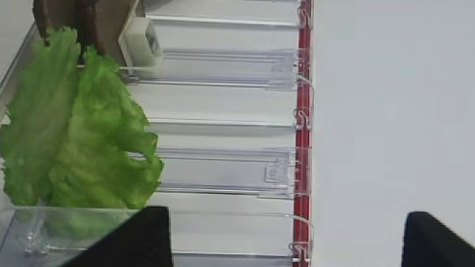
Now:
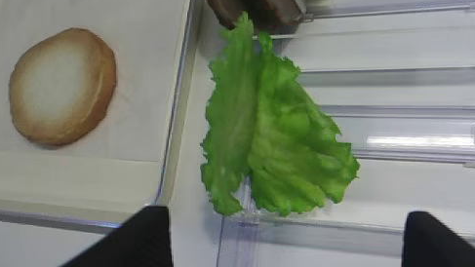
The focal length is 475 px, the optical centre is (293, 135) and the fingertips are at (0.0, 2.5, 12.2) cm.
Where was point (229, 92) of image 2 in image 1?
[41, 91]
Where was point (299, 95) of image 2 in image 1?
[115, 86]
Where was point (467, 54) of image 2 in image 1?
[265, 116]
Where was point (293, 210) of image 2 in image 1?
[88, 236]
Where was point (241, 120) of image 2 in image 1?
[51, 127]
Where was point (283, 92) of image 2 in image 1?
[99, 85]
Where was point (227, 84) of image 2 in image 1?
[41, 83]
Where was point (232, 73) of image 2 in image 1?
[50, 75]
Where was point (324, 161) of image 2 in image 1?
[130, 159]
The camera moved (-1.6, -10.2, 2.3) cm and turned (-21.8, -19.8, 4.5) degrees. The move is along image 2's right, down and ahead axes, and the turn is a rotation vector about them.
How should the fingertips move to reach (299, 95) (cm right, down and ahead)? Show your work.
In image 1: (115, 86)
Lens distortion: small
Corrected for the turn = (115, 86) rotated by (21.8, 19.8, -4.5) degrees = (268, -96)
Disparity in y = -96 - 95 = -191 px
Pixels from centre = -96 - 135 = -231 px
Depth = (focal length * move down - pixels from centre * move ahead) / disparity = (475 * (-10.2) - (-231) * 2.3) / (-191) = (-4845 - (-531.3)) / (-191) = -4313.7 / (-191) = 22.6 cm
Right of the camera = (x - centre x) * depth / focal length = (299 - 293) * 22.6 / 475 = 0.3 cm
Down from the camera = (y - centre y) * depth / focal length = (95 - 135) * 22.6 / 475 = -1.9 cm
Offset = (right, down, depth) - fingertips = (0.3, -1.9, 22.6) - (0.0, 2.5, 12.2) = (0.3, -4.4, 10.4) cm
If I closed now, would that point be between the fingertips? no
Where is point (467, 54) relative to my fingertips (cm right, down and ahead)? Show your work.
In image 1: (265, 116)
Lens distortion: small
Corrected for the turn = (265, 116) rotated by (21.8, 19.8, -4.5) degrees = (431, -89)
Disparity in y = -89 - 54 = -143 px
Pixels from centre = -89 - 135 = -224 px
Depth = (focal length * move down - pixels from centre * move ahead) / disparity = (475 * (-10.2) - (-224) * 2.3) / (-143) = (-4845 - (-515.2)) / (-143) = -4329.8 / (-143) = 30.3 cm
Right of the camera = (x - centre x) * depth / focal length = (467 - 293) * 30.3 / 475 = 11.1 cm
Down from the camera = (y - centre y) * depth / focal length = (54 - 135) * 30.3 / 475 = -5.2 cm
Offset = (right, down, depth) - fingertips = (11.1, -5.2, 30.3) - (0.0, 2.5, 12.2) = (11.1, -7.7, 18.1) cm
If I closed now, would that point be between the fingertips? no
